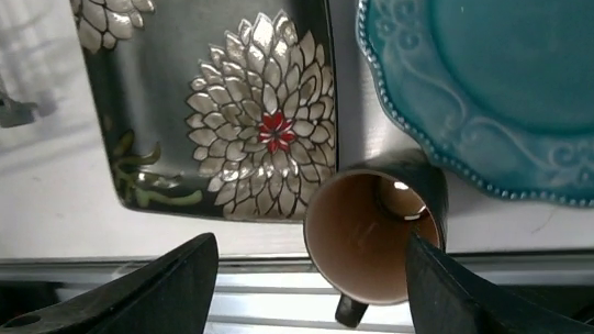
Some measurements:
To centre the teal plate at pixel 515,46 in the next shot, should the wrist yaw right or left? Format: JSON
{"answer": "right"}
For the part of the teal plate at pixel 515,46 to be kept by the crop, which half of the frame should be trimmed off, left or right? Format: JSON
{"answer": "left"}
